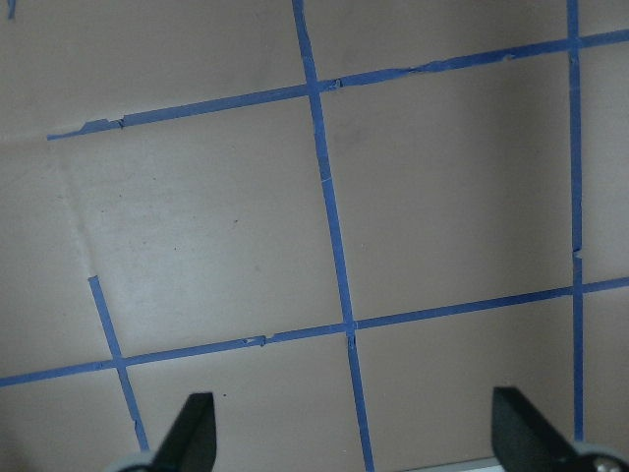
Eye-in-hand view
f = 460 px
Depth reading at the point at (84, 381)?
49.1 centimetres

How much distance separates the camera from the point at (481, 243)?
45.8 centimetres

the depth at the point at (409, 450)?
52.1 centimetres

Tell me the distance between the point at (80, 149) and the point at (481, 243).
39.7 centimetres

